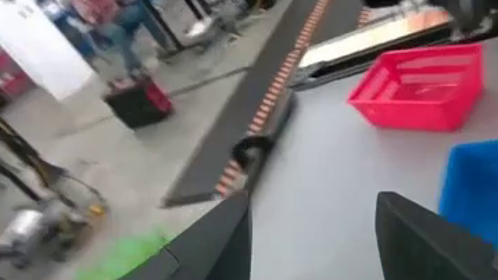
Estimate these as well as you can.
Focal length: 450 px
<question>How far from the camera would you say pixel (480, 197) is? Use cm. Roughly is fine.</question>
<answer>Approximately 42 cm.</answer>
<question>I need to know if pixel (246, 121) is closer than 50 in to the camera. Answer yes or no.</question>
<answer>No.</answer>
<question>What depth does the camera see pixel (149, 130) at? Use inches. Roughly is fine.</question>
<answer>Approximately 138 in.</answer>
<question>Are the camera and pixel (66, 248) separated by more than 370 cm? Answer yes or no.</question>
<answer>No.</answer>
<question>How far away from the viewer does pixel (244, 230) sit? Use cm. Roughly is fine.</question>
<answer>Approximately 9 cm.</answer>
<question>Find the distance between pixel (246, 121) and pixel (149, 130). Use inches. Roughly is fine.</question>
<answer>Approximately 44 in.</answer>
